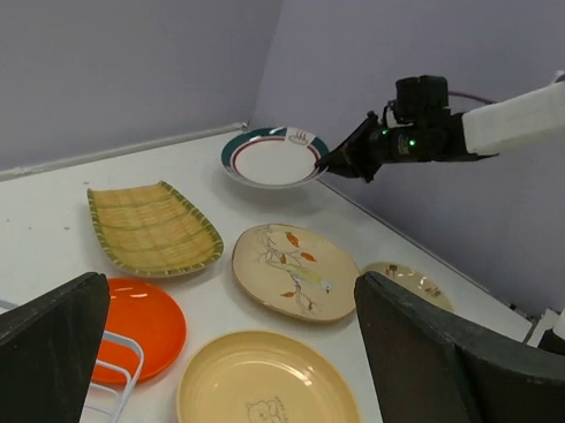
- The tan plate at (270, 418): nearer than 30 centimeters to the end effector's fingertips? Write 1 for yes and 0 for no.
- 0
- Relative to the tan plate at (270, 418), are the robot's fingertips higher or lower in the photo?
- higher
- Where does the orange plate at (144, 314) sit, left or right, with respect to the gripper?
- left
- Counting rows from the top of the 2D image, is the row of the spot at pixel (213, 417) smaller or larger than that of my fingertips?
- larger
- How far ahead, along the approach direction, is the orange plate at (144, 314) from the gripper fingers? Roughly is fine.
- approximately 18 centimeters
